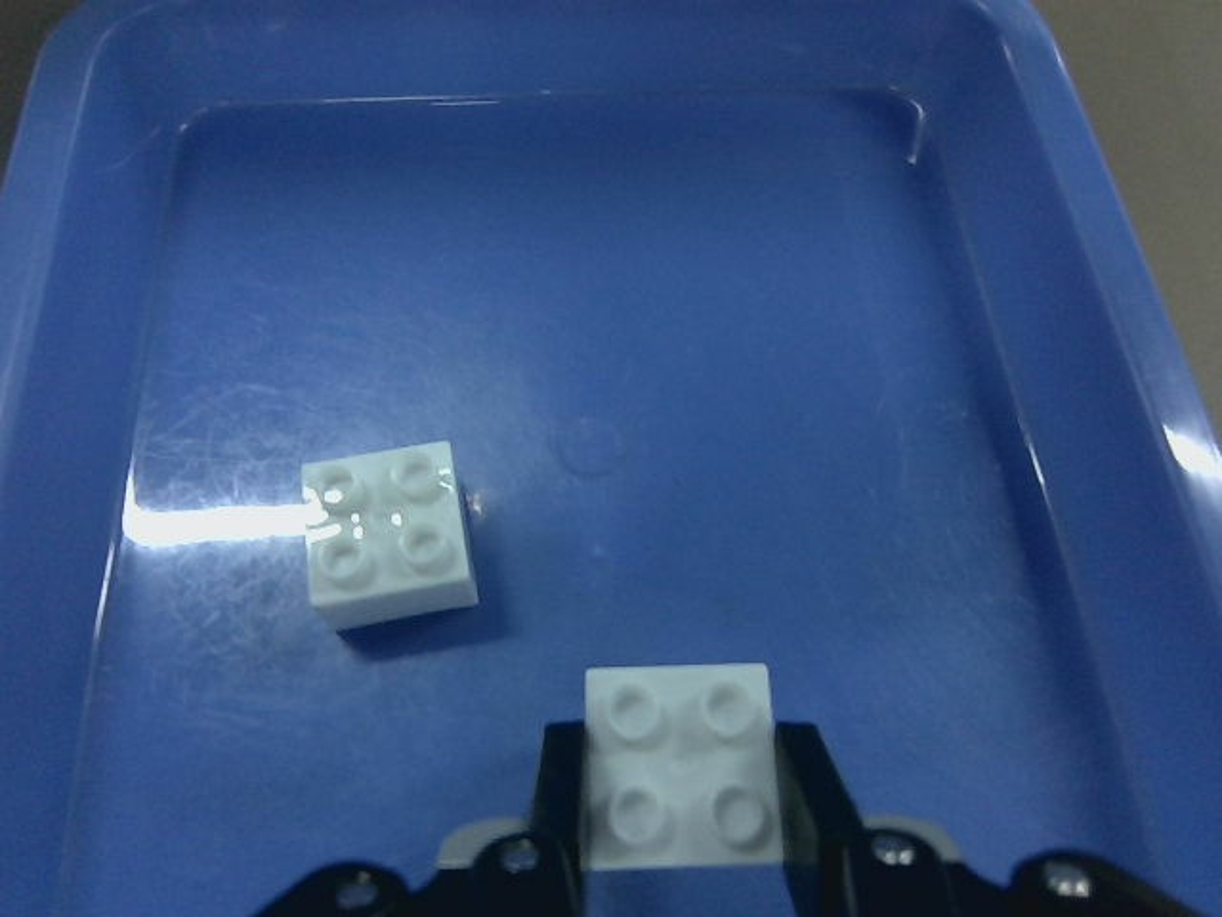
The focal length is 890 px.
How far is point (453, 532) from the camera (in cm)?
18.6
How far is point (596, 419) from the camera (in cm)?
22.0
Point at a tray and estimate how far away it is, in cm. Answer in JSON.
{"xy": [766, 300], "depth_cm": 23.6}
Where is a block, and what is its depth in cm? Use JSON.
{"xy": [388, 549], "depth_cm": 18.4}
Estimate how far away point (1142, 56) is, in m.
0.284
